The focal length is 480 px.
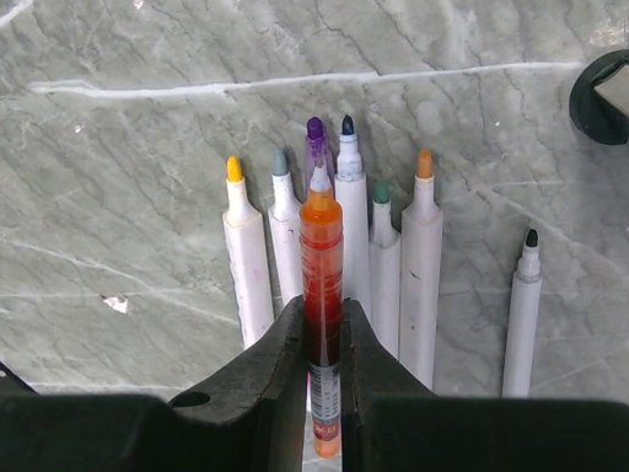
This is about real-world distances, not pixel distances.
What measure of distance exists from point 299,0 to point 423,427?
0.12 m

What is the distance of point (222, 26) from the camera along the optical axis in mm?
130

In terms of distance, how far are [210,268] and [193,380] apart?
0.06 m

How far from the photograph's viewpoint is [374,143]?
142mm

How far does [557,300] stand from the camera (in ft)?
0.54

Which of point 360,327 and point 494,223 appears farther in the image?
point 494,223

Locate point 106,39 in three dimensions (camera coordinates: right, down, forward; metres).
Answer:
(-0.057, -0.053, 0.136)

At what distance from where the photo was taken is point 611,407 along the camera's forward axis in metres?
0.03

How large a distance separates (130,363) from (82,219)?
70mm

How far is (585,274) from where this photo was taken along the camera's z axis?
0.512 feet

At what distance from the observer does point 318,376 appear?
13.4cm

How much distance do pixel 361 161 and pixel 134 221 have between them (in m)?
0.08

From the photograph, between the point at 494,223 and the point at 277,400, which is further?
the point at 494,223

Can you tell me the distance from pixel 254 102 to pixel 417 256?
6.9 cm

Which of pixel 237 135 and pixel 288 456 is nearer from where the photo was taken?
pixel 288 456

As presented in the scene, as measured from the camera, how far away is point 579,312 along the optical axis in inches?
6.47

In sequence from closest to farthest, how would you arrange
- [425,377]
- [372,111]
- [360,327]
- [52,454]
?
[52,454] < [360,327] < [372,111] < [425,377]

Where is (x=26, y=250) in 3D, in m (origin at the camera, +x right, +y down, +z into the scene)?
(-0.104, 0.005, 0.179)

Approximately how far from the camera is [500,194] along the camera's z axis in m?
0.14

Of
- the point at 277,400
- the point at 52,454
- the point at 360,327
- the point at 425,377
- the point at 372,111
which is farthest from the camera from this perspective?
the point at 425,377

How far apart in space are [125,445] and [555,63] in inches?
5.19

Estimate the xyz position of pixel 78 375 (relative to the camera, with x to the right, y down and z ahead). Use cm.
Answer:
(-10.3, 6.1, 21.4)

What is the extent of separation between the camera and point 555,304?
16.4cm
